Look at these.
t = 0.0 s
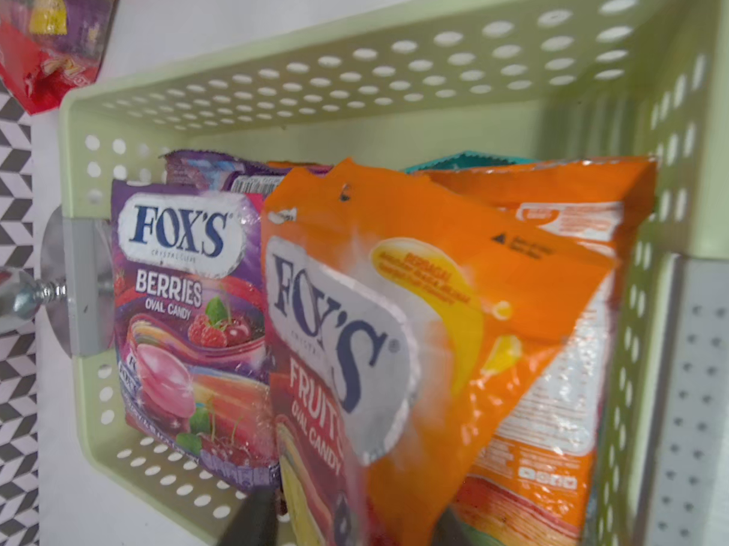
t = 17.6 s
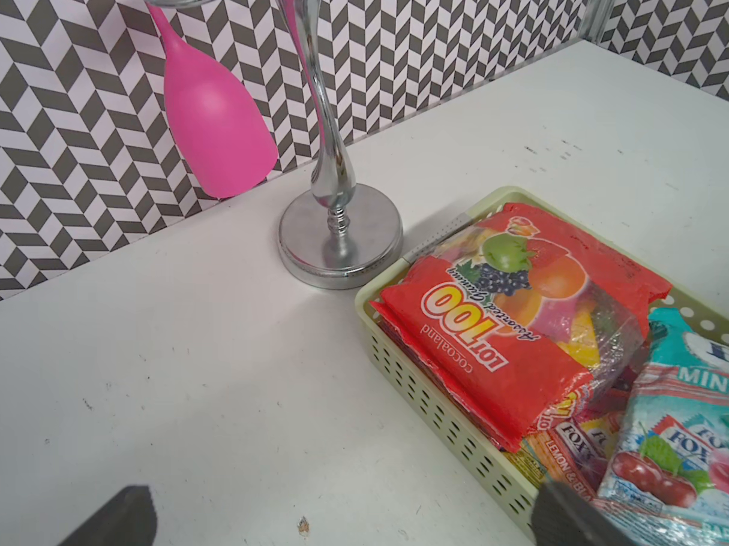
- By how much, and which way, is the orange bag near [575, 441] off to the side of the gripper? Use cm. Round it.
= right 16
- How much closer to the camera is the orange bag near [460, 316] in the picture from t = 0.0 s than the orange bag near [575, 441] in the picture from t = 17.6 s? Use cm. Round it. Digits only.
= 18
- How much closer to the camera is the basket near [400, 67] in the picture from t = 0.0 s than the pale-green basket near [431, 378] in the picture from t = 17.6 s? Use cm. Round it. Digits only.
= 14
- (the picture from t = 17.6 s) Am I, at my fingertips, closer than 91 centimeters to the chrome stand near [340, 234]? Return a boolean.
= true
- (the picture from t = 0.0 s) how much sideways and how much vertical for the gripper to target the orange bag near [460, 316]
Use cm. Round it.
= right 3 and up 4
